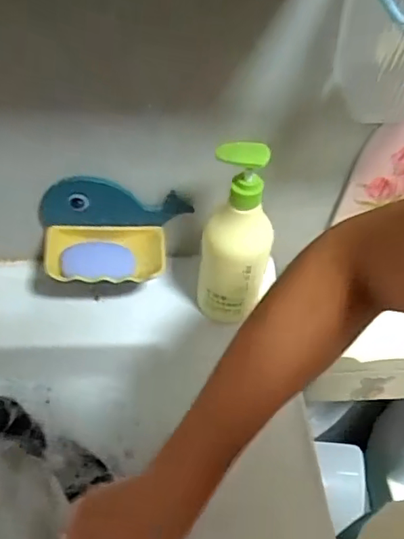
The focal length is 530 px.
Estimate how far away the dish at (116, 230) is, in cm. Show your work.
Edges: (38, 211), (194, 211)
Real size ≈ 16.7 cm
Apparent size = 194 - 38 = 156 px
Distance = focal length × real size / apparent size = 530 × 16.7 / 156 = 56.7 cm
